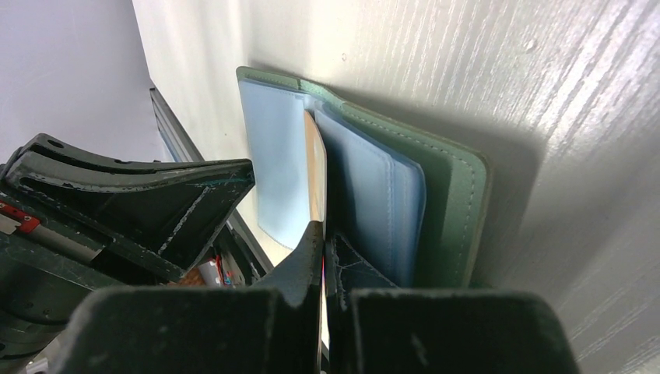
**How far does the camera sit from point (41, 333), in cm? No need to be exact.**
18 centimetres

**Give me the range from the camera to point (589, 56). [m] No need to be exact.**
0.06 metres

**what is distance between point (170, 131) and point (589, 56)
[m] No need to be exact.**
0.54 metres

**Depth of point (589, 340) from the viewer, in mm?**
77 millimetres

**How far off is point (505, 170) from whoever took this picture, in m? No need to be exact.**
0.08 metres

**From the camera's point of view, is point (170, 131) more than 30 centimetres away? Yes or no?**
yes

